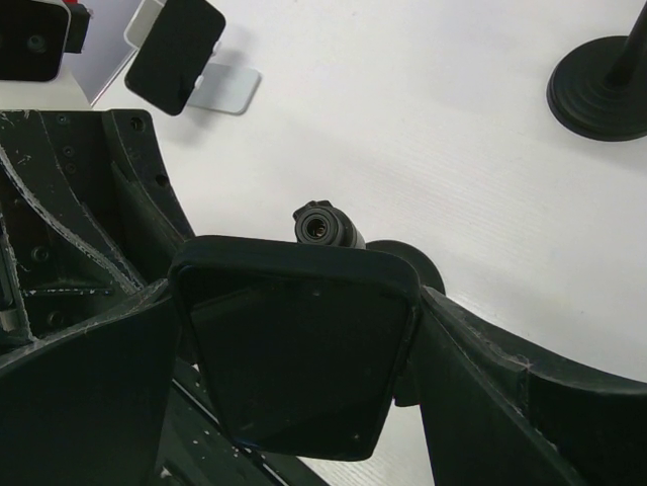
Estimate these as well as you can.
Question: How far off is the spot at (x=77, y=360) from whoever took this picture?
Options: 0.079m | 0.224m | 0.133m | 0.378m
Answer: 0.079m

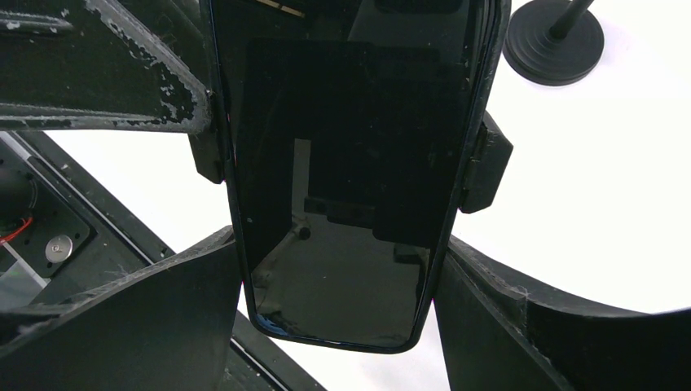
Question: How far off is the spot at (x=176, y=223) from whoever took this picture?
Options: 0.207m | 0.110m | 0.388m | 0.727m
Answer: 0.388m

